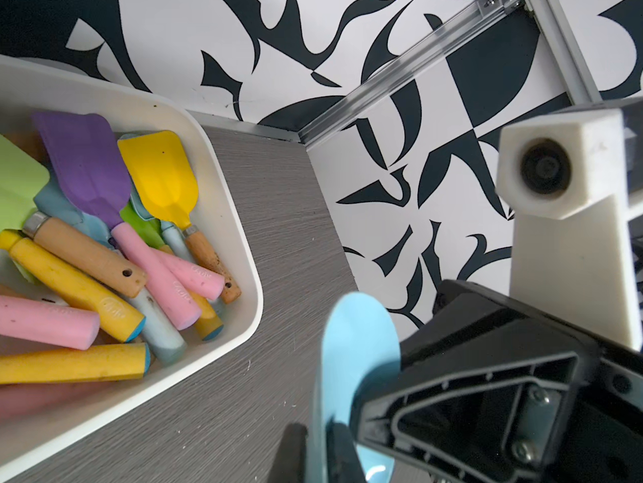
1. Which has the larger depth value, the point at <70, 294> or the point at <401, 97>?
the point at <401, 97>
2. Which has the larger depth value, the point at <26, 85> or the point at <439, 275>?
the point at <439, 275>
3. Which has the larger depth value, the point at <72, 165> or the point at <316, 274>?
the point at <316, 274>
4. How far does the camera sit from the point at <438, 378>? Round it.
4in
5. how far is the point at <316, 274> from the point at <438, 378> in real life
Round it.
20in
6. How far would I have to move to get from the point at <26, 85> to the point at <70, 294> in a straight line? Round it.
6in
